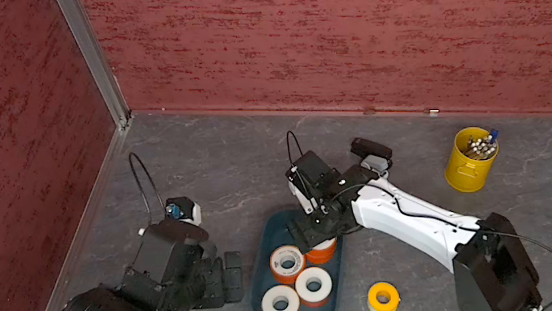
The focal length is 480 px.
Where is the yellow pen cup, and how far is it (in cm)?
(475, 148), 94.3 cm
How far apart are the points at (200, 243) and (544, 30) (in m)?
0.91
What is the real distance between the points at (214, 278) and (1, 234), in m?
0.46
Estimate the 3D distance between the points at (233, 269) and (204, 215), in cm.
41.5
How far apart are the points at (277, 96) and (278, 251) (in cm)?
43.8
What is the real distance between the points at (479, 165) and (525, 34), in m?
0.33
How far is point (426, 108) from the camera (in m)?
1.26
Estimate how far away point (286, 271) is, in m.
0.93
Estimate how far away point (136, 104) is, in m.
1.25
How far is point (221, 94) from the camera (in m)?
1.23
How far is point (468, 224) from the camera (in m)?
0.60
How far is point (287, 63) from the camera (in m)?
1.15
